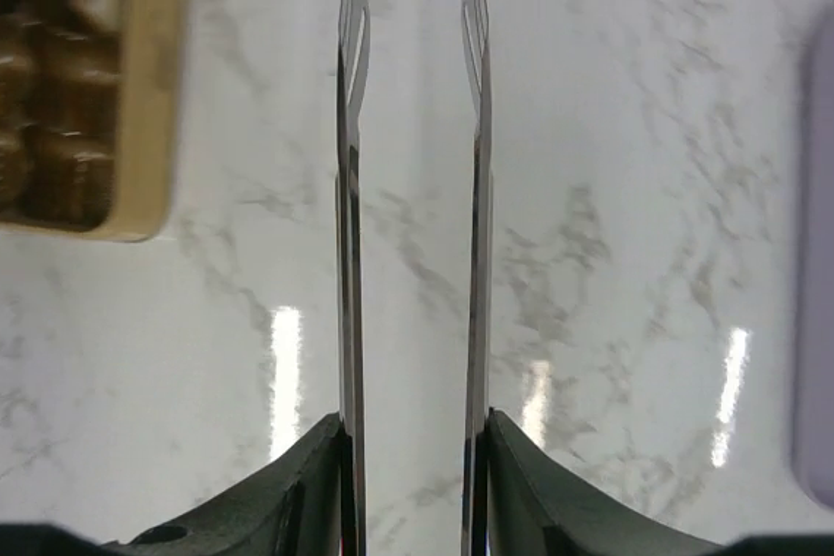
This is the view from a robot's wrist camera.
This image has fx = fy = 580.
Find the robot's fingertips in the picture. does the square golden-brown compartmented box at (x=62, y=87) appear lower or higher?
higher
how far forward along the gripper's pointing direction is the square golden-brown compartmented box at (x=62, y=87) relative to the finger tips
180 mm
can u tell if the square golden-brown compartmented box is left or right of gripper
left
